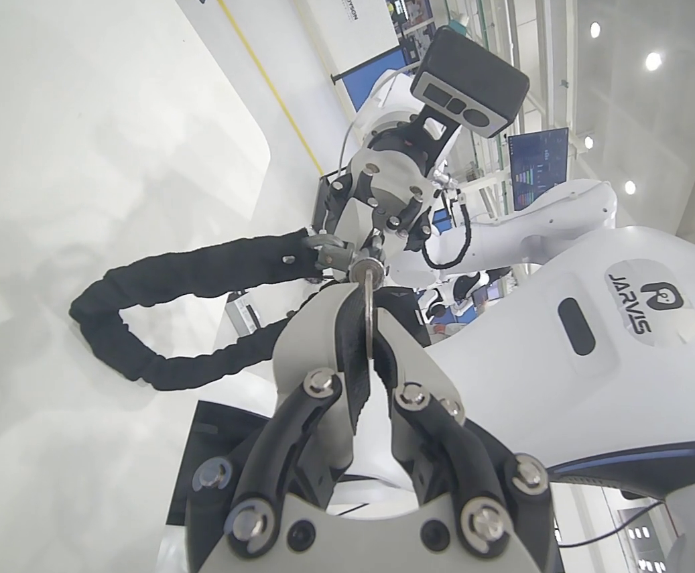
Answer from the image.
Depth reading at point (304, 4) (inches)?
Answer:
From the viewpoint of this photo, point (304, 4) is 137.2 in away.
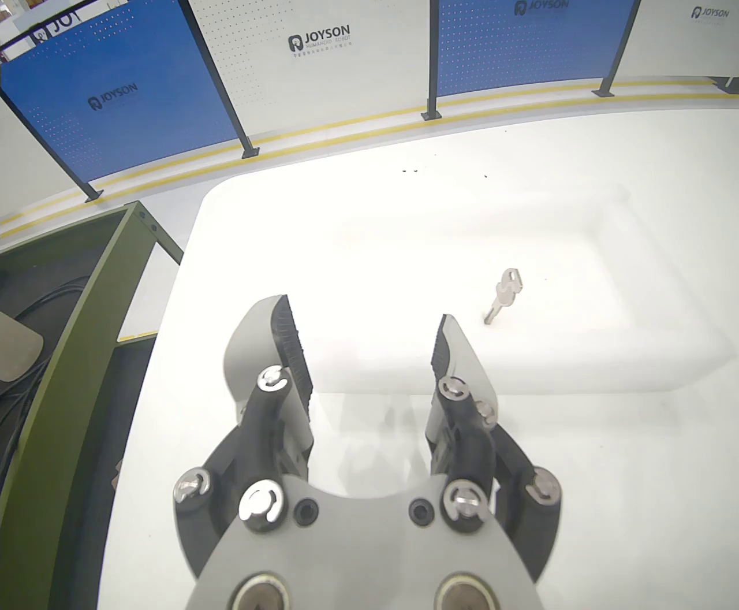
Depth reading at point (456, 121) (inches)?
Answer:
From the viewpoint of this photo, point (456, 121) is 77.1 in away.
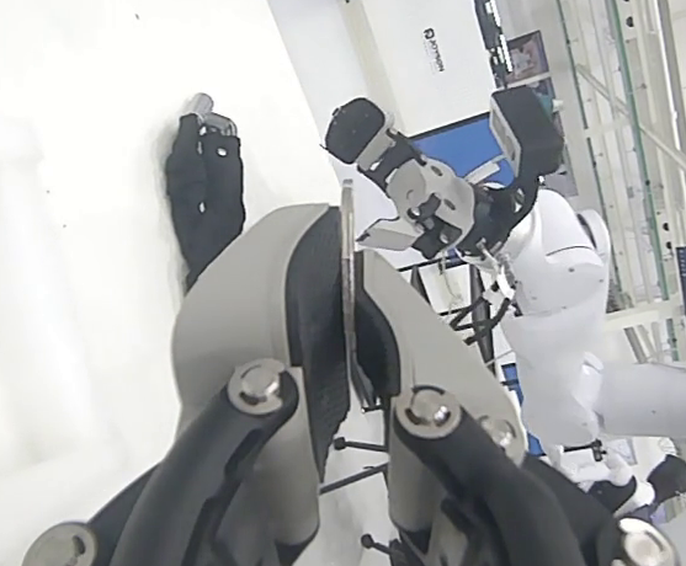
Depth reading at point (526, 211) (inches)?
Answer:
From the viewpoint of this photo, point (526, 211) is 18.2 in away.
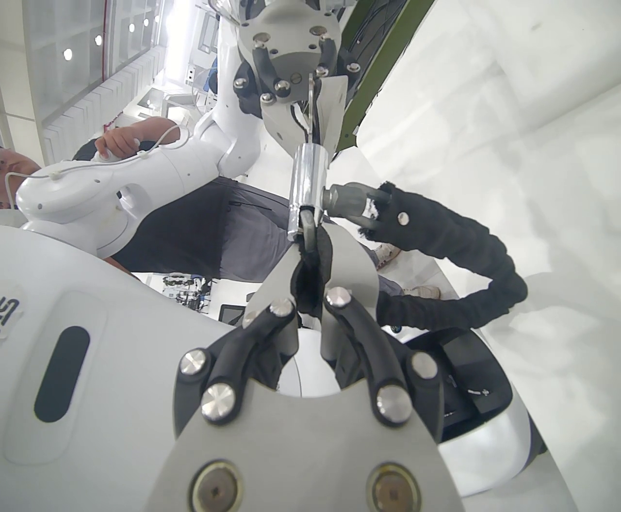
Depth reading at point (413, 51) (inches)?
Answer:
From the viewpoint of this photo, point (413, 51) is 17.5 in away.
